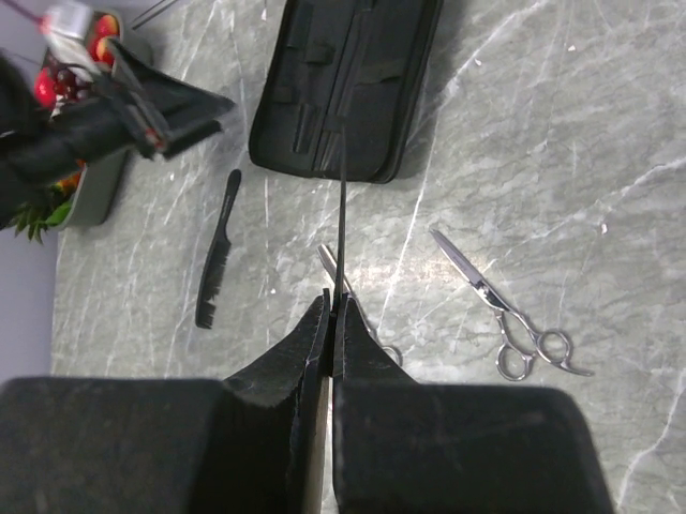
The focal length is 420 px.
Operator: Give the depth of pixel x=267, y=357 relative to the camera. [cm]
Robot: 9.2 cm
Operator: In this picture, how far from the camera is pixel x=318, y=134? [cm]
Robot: 46.0 cm
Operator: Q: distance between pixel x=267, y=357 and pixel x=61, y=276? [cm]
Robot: 81.2 cm
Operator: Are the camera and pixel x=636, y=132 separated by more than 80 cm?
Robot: No
